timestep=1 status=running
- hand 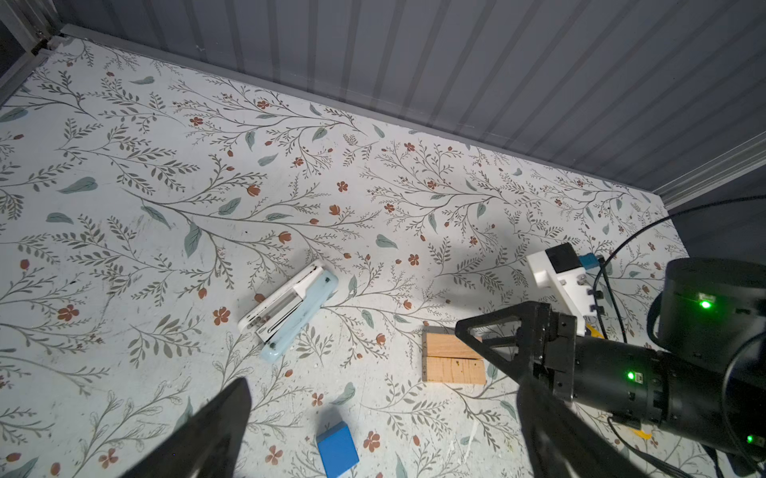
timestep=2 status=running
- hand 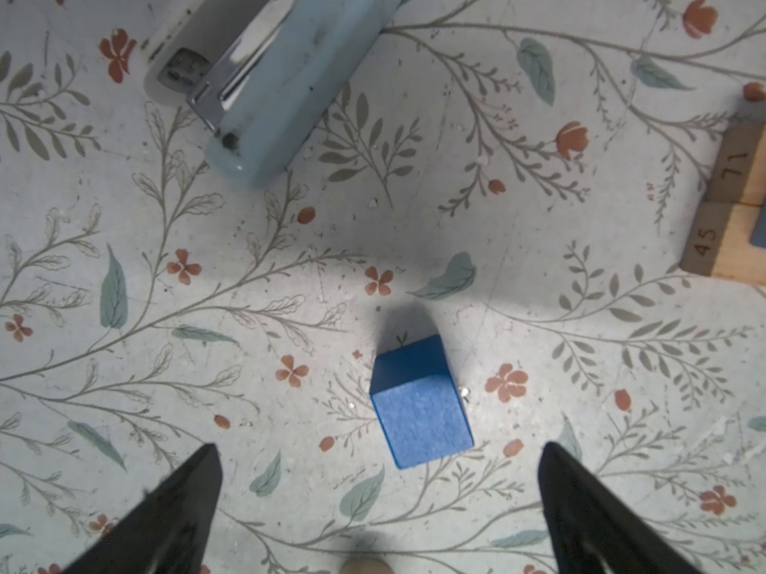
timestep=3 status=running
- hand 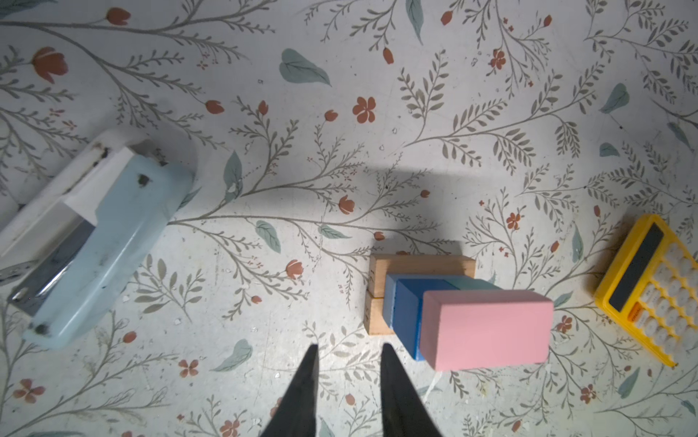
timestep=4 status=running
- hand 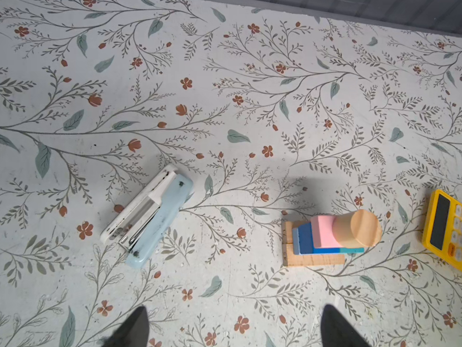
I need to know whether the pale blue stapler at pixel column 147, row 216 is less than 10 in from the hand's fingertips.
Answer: Yep.
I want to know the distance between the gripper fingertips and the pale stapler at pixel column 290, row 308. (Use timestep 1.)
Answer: Straight-line range from the fingertips to the pale stapler at pixel column 290, row 308: 8.3 in.
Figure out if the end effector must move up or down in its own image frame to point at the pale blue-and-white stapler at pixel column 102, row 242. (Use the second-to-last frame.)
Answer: In the camera picture, the jaws need to travel toward the pale blue-and-white stapler at pixel column 102, row 242 by going up.
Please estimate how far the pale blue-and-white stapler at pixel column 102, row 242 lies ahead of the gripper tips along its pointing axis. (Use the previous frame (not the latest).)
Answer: Only counting the approach direction, the pale blue-and-white stapler at pixel column 102, row 242 is forward of the fingertip plane by 1.6 in.
